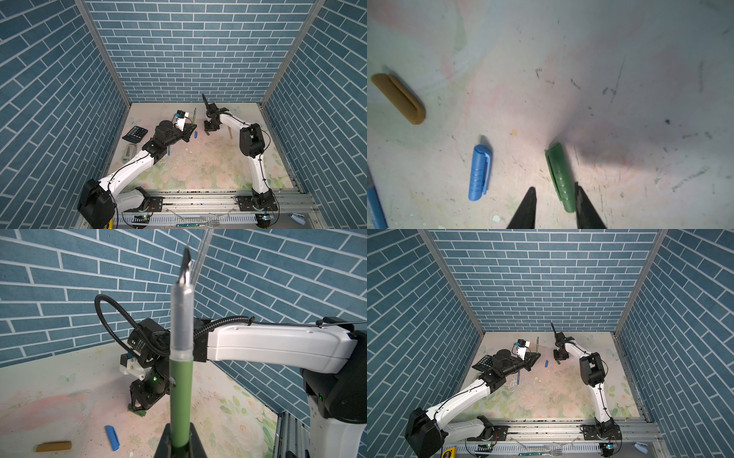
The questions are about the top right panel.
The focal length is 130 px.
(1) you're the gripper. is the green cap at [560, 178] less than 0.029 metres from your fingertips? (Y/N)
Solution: Y.
